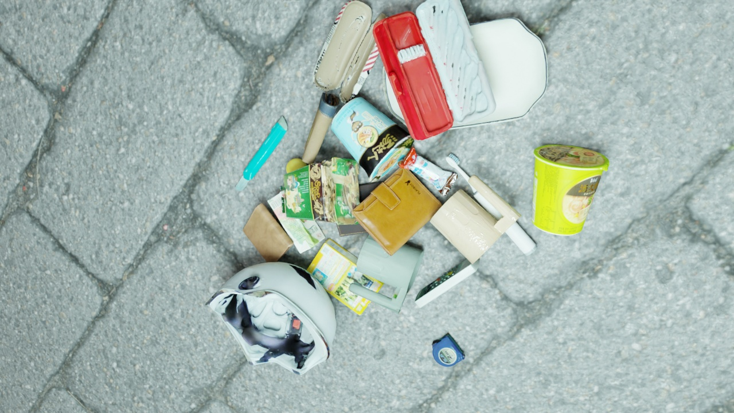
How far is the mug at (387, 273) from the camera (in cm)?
96.1
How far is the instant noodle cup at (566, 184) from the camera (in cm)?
84.0
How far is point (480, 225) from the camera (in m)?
0.847
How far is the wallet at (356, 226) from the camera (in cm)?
98.9
